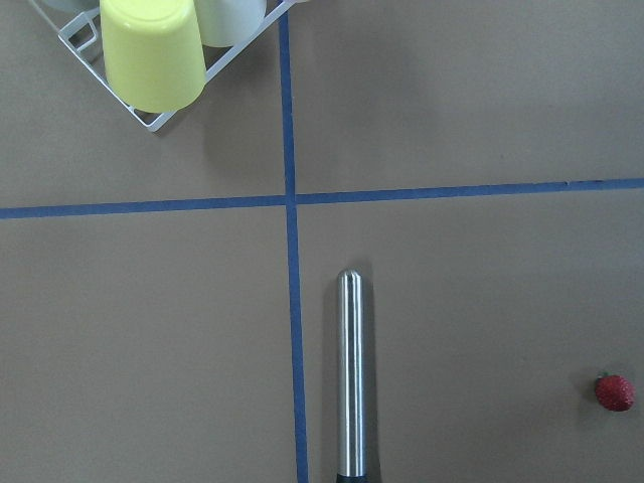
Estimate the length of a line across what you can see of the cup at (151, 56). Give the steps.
True size: about 6.9 cm
Endpoints: (105, 56), (202, 56)
Size in pixels = 202 - 105 = 97 px
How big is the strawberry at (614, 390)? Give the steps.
True size: about 3.0 cm
Endpoints: (614, 375), (614, 411)
Size in pixels = 411 - 375 = 36 px
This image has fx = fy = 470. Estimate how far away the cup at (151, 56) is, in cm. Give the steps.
Distance = focal length * true size / size in pixels = 470 * 6.9 / 97 = 33.4 cm
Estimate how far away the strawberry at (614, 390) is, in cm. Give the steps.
Distance = focal length * true size / size in pixels = 470 * 3.0 / 36 = 39.2 cm
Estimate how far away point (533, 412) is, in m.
0.42
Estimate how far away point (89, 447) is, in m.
0.41
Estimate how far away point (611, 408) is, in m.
0.41
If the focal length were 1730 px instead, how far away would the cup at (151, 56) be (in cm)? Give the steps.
Distance = focal length * true size / size in pixels = 1730 * 6.9 / 97 = 123.1 cm
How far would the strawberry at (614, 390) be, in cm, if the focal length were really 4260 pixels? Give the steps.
Distance = focal length * true size / size in pixels = 4260 * 3.0 / 36 = 355.0 cm
